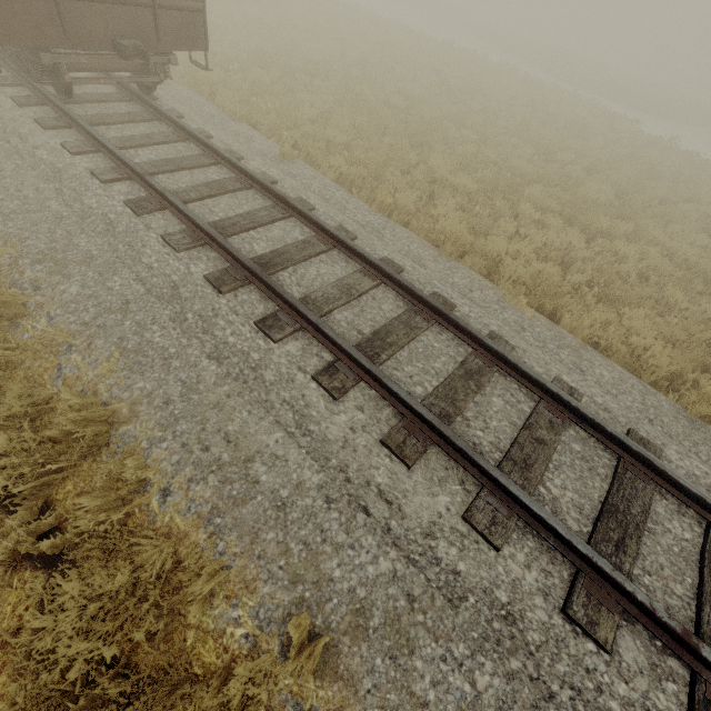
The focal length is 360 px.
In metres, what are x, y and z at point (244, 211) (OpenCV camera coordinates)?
(-1.76, -2.29, 5.65)

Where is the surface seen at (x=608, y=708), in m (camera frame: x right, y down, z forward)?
(1.82, 2.54, 2.56)

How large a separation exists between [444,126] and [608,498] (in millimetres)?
12926

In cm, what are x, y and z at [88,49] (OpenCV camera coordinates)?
(-430, -493, 572)

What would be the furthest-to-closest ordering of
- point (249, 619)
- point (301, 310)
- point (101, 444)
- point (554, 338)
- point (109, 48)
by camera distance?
point (109, 48), point (554, 338), point (301, 310), point (101, 444), point (249, 619)

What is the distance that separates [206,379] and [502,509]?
3.18 metres

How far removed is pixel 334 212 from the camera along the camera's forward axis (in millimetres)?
6273

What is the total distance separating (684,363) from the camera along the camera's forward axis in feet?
18.4

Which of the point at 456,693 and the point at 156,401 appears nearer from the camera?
the point at 456,693

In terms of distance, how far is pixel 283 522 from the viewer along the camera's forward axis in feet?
9.86

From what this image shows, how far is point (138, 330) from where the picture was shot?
3.95 m

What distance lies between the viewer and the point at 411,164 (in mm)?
9703

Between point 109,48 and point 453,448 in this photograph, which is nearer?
point 453,448

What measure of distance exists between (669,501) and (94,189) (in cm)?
830

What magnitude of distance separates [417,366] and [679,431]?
369cm

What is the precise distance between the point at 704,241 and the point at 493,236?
7.40m

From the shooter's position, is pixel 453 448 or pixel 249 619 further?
pixel 453 448

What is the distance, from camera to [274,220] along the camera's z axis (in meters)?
5.59

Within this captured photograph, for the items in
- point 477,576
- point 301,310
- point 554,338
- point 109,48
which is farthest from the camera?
point 109,48

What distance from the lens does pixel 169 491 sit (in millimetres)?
3115

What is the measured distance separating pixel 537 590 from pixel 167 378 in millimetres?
3899

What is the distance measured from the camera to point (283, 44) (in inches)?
565

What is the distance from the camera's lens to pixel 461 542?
3.07m
